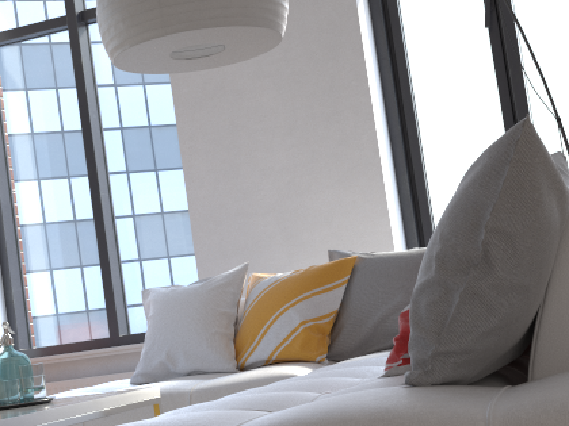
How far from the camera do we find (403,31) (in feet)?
20.7

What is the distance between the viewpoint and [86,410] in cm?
320

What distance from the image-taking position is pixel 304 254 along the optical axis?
5.92 metres

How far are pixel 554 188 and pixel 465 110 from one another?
4.18 m

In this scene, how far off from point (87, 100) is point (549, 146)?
8.09 ft

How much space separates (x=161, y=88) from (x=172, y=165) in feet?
1.43

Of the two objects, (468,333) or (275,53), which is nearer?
(468,333)

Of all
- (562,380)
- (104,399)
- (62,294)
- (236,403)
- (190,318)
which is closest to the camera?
(562,380)

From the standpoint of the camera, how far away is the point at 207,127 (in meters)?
6.09

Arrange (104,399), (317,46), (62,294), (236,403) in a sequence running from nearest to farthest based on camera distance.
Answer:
(236,403) → (104,399) → (317,46) → (62,294)

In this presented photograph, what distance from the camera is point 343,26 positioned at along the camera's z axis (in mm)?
5929

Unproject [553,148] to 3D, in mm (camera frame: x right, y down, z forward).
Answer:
(1305, -314, 6092)

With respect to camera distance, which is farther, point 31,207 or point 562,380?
point 31,207

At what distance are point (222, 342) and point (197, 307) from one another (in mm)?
194

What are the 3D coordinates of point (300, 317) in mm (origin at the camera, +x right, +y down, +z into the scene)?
(57, 398, 4603)

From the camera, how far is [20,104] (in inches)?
272

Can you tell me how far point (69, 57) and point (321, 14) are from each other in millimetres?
1654

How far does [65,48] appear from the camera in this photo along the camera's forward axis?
22.4 feet

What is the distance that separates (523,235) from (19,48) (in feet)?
17.5

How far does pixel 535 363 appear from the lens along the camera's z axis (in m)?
2.20

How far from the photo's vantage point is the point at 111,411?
11.0 ft

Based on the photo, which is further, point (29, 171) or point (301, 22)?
point (29, 171)

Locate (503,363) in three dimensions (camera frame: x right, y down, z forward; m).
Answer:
(0.40, 0.28, 2.26)
